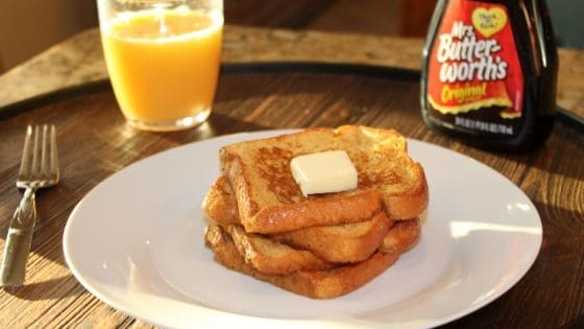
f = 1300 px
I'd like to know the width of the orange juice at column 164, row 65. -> 7.6 centimetres
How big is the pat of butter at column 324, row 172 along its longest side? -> 3.4 centimetres
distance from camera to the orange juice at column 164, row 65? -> 88.1 centimetres
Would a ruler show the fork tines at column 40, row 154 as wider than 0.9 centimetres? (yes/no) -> Yes
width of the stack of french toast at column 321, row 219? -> 11.8 centimetres
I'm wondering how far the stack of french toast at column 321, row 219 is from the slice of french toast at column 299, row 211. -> 1.3 centimetres
